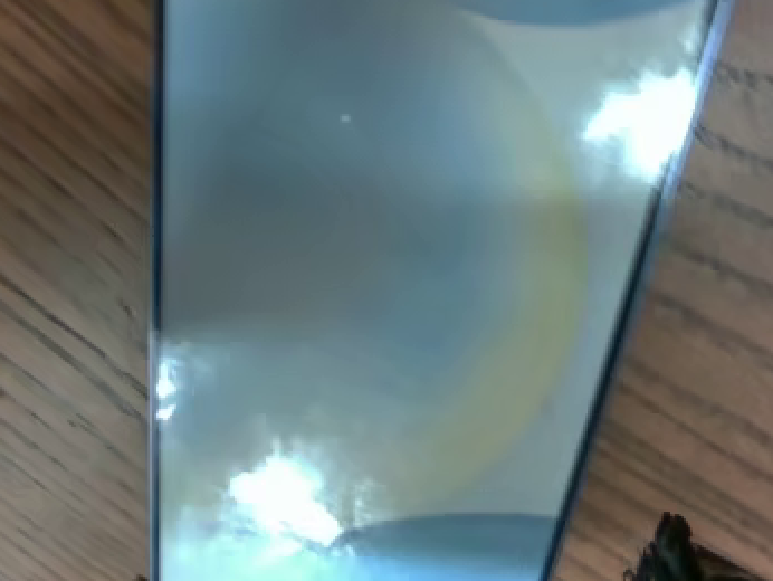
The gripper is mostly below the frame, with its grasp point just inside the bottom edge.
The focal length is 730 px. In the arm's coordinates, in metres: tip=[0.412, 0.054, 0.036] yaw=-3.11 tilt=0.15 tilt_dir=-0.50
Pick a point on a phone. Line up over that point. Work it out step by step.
Phone: pixel (432, 68)
Going straight down, the gripper lands at: (323, 440)
Error right in the picture ≈ 0.014 m
Error up in the picture ≈ 0.062 m
Picture right, in the arm's axes = (cos(yaw), sin(yaw)) = (cos(-3.11), sin(-3.11)) = (-1.000, -0.032)
Picture up, in the arm's axes = (-sin(yaw), cos(yaw)) = (0.032, -1.000)
Move = error right × picture right + error up × picture up = 0.014 × (-1.000, -0.032) + 0.062 × (0.032, -1.000) = (-0.012, -0.062) m
Target = tip + move = (0.412, 0.054) + (-0.012, -0.062) = (0.400, -0.008) m
Distance to move = √((-0.012)² + (-0.062)²) = 0.063 m
Lined up already (within 0.02 m)? 0.063 ≥ 0.02, so no
